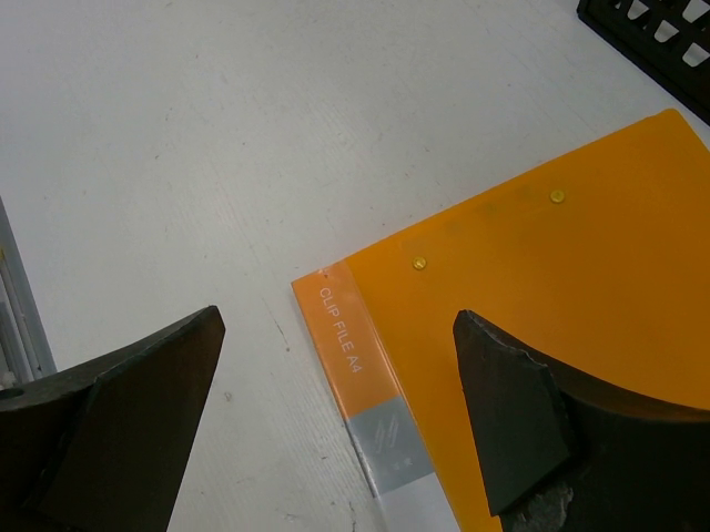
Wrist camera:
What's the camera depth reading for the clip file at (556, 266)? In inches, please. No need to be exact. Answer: 9
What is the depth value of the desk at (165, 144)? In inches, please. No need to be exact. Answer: 13
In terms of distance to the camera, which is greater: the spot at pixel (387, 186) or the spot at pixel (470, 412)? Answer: spot at pixel (387, 186)
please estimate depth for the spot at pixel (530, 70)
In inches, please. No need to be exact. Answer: 11
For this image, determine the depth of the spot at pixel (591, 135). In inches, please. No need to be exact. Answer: 10
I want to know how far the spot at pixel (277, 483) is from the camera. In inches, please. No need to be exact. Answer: 10
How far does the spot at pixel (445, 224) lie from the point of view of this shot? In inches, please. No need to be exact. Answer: 10
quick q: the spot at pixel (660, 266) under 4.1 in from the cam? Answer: no
